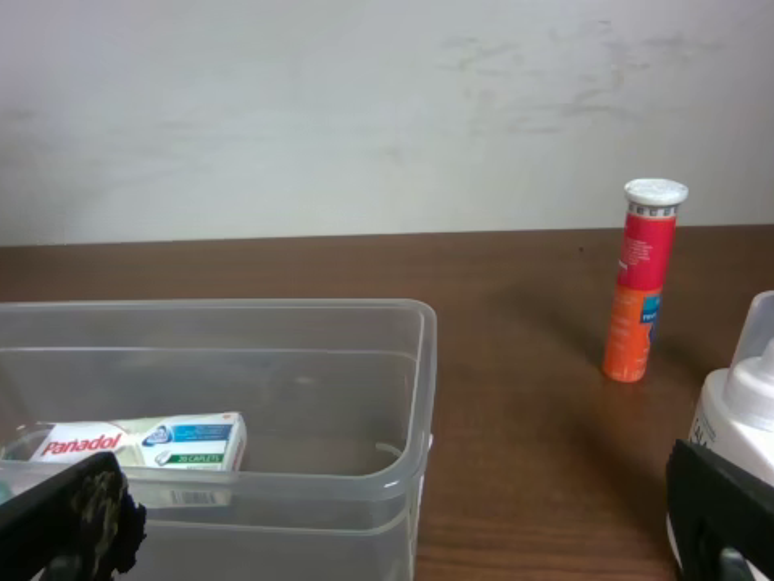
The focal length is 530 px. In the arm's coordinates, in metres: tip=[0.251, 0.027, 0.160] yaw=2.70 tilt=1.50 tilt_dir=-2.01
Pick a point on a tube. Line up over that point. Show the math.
Tube: at (642, 281)
Going straight down, the gripper lands: below the image
Offset right in the image ≈ 0.161 m
Offset up in the image ≈ 0.228 m
Image right, in the arm's axes = (cos(yaw), sin(yaw)) = (cos(2.70), sin(2.70)) = (-0.904, 0.427)
Image up, in the arm's axes = (-sin(yaw), cos(yaw)) = (-0.427, -0.904)
Move = offset right * image right + offset up * image up = 0.161 * (-0.904, 0.427) + 0.228 * (-0.427, -0.904) = (-0.243, -0.137) m
Goal = tip + move = (0.251, 0.027) + (-0.243, -0.137) = (0.008, -0.110) m
Distance to move = sqrt((-0.243)^2 + (-0.137)^2) = 0.279 m
Already lined up (within 0.02 m)? 0.279 >= 0.02, so no
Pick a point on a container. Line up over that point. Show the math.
Container: at (186, 310)
Going straight down, the gripper lands: below the image
Offset right in the image ≈ -0.123 m
Offset up in the image ≈ 0.203 m
Image right, in the arm's axes = (cos(yaw), sin(yaw)) = (cos(2.70), sin(2.70)) = (-0.904, 0.427)
Image up, in the arm's axes = (-sin(yaw), cos(yaw)) = (-0.427, -0.904)
Move = offset right * image right + offset up * image up = -0.123 * (-0.904, 0.427) + 0.203 * (-0.427, -0.904) = (0.025, -0.236) m
Goal = tip + move = (0.251, 0.027) + (0.025, -0.236) = (0.276, -0.209) m
Distance to move = sqrt(0.025^2 + (-0.236)^2) = 0.237 m
Already lined up (within 0.02 m)? 0.237 >= 0.02, so no
